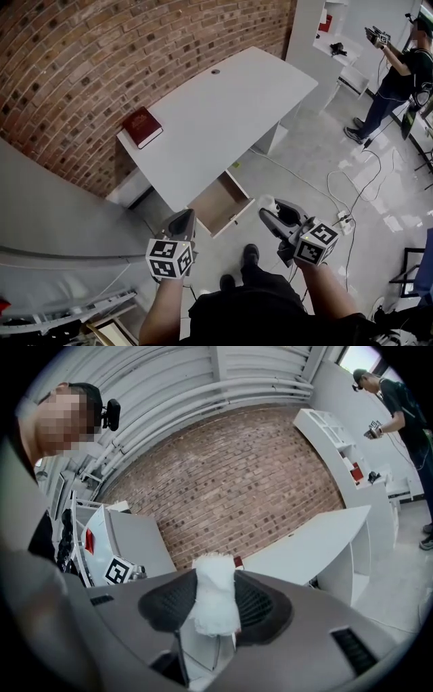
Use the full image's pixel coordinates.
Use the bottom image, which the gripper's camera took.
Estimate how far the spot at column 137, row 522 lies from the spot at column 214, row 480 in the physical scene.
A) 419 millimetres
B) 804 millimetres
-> B) 804 millimetres
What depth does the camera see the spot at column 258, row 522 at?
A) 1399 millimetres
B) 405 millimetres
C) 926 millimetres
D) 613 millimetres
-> C) 926 millimetres
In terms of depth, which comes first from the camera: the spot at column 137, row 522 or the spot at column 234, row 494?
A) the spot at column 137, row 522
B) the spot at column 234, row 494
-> A) the spot at column 137, row 522
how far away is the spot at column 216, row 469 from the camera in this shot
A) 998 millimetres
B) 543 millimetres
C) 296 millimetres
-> A) 998 millimetres
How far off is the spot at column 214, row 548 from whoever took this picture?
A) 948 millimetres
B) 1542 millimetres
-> A) 948 millimetres
